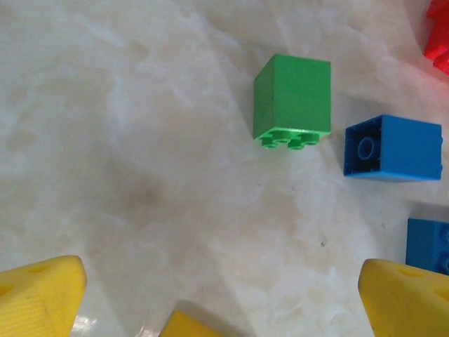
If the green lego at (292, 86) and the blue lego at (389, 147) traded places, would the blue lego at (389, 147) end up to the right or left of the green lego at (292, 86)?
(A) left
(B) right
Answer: (A)
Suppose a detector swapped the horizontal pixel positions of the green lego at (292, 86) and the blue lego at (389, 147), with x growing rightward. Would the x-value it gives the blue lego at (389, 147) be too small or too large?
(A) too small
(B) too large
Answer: (A)
